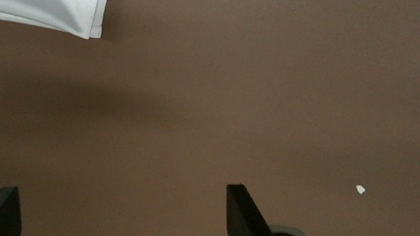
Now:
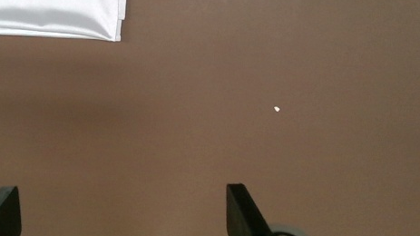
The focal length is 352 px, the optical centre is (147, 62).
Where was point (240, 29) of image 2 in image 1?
[323, 44]
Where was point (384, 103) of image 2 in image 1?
out of view
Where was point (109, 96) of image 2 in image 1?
[69, 133]
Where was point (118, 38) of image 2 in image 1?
[95, 33]
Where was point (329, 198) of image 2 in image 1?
out of view
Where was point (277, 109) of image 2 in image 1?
[360, 190]
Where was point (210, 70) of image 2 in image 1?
[256, 110]
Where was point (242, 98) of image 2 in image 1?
[304, 165]
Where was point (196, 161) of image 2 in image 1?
out of view
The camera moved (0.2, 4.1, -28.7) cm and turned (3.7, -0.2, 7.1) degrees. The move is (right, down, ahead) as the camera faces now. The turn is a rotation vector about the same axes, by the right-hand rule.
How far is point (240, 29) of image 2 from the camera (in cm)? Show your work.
In image 1: (323, 44)
Lens distortion: small
Without the rotation = (323, 44) rotated by (-3.7, 0.2, -7.1) degrees = (322, 45)
Shift in x = 322 − 240 = 82 px
Pixels from centre = 322 − 147 = 175 px
Depth = (focal length × move right − pixels from centre × move ahead) ÷ shift = (352 × 0.2 − 175 × (-28.7)) ÷ 82 = (70.4 − (-5022.5)) ÷ 82 = 5092.9 ÷ 82 = 62.1 cm
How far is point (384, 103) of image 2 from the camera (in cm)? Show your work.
In image 1: out of view, so can't triangulate
Depth by eye ≈ 62.9 cm
